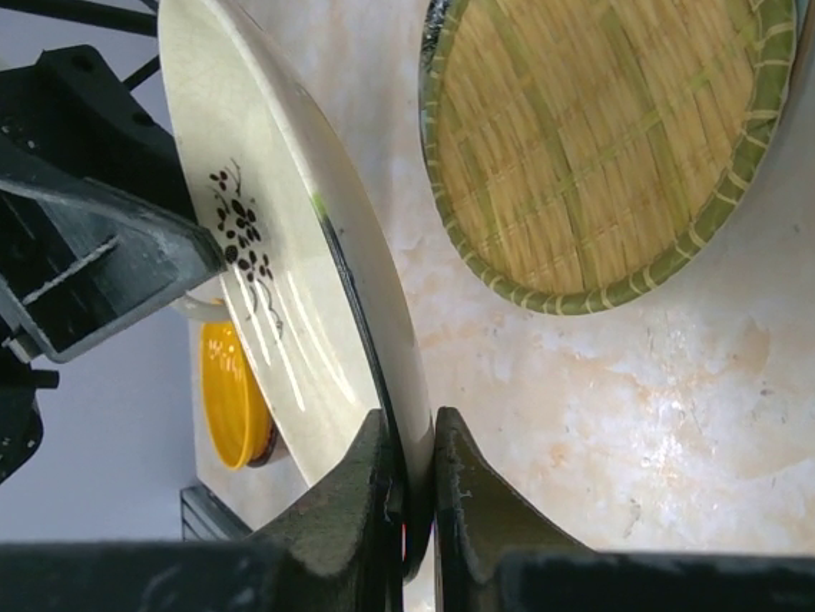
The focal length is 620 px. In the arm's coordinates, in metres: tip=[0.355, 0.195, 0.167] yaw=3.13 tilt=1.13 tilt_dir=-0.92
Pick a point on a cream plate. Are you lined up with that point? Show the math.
Cream plate: at (315, 300)
Where the gripper would land if lowered vertically: (726, 371)
Error right in the image ≈ -0.044 m
Error up in the image ≈ 0.027 m
Image right, in the arm's axes = (cos(yaw), sin(yaw)) = (cos(3.13), sin(3.13)) = (-1.000, 0.012)
Image up, in the arm's axes = (-sin(yaw), cos(yaw)) = (-0.012, -1.000)
Move = error right × image right + error up × image up = -0.044 × (-1.000, 0.012) + 0.027 × (-0.012, -1.000) = (0.044, -0.028) m
Goal = tip + move = (0.355, 0.195) + (0.044, -0.028) = (0.399, 0.167) m
Distance to move = √(0.044² + (-0.028)²) = 0.052 m
Lined up (within 0.02 m)? 0.052 ≥ 0.02, so no
